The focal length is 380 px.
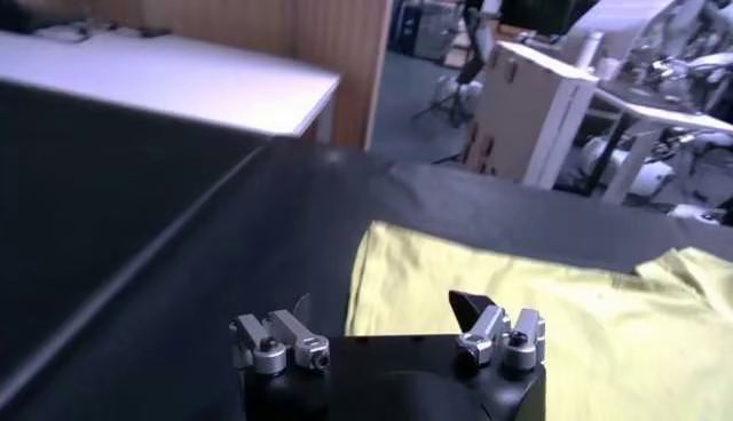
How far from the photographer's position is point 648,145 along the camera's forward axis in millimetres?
1391

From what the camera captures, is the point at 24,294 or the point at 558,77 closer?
the point at 24,294

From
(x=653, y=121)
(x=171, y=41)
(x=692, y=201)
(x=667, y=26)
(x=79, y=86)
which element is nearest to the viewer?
(x=79, y=86)

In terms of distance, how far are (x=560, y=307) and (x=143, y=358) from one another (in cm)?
37.3

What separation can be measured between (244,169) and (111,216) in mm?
171

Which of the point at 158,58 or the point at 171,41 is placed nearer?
the point at 158,58

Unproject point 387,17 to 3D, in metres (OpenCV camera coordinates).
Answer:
(0.053, -0.488, 0.942)

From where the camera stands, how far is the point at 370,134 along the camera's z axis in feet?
3.690

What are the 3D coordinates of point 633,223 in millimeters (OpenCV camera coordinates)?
(402, 18, 560)

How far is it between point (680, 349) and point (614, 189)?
1381mm

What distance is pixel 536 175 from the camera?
4.079ft

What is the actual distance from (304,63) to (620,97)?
3.794 ft

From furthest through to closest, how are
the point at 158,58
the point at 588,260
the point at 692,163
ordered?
the point at 692,163, the point at 158,58, the point at 588,260

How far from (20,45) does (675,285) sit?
128.1cm

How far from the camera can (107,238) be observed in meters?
0.360

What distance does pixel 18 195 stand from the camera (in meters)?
0.393

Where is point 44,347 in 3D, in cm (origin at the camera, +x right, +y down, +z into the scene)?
(-22.5, 9.5, 26.0)

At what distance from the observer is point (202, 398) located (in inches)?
9.81

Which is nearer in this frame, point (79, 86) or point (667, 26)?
point (79, 86)

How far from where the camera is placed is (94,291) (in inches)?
12.10

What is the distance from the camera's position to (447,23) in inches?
218.64

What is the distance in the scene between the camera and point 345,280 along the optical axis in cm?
36.6

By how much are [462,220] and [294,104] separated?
0.480m
